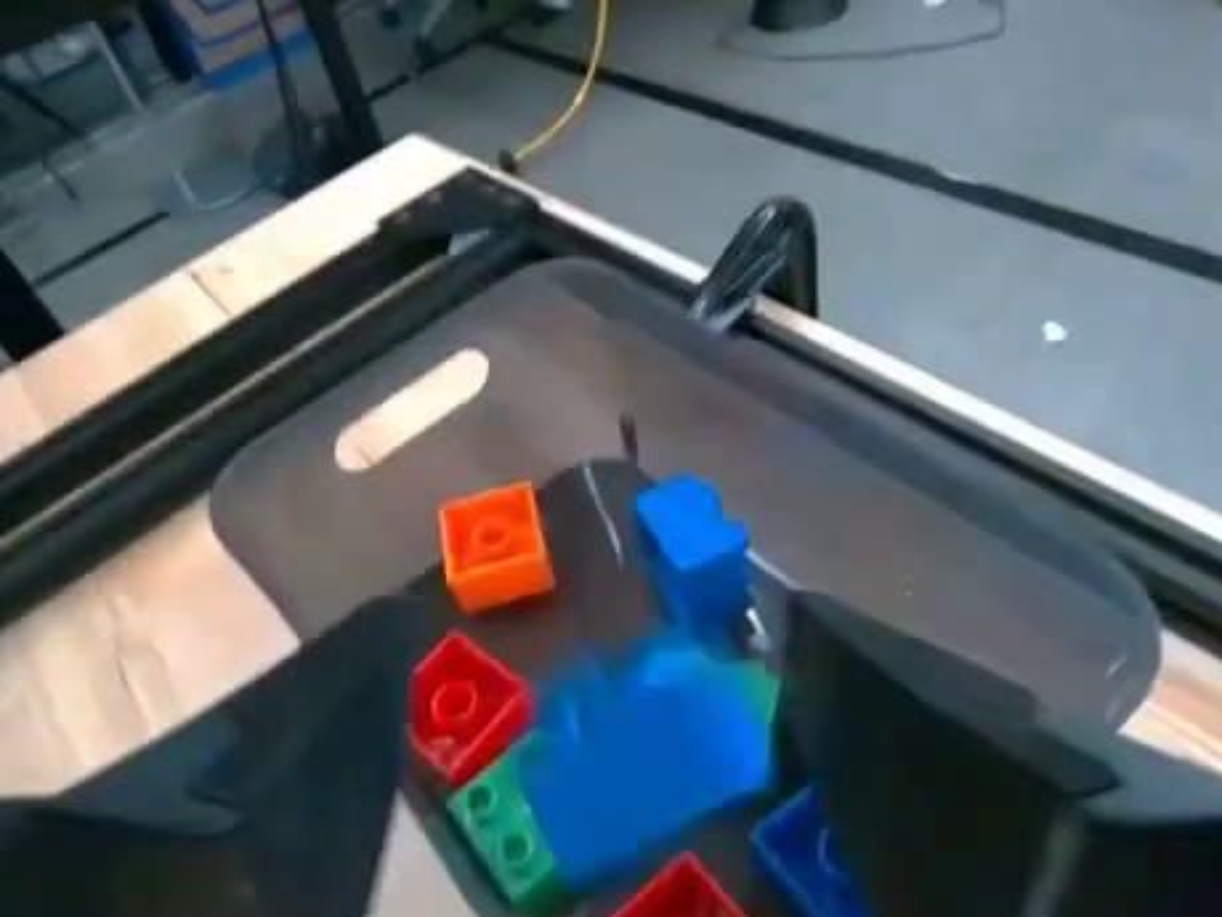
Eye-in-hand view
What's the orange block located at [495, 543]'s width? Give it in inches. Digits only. 1.3
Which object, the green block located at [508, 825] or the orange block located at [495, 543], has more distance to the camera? orange block
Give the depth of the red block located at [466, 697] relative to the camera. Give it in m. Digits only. 0.238
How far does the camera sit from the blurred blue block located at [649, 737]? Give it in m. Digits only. 0.211
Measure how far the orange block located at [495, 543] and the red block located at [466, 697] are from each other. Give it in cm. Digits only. 5.5
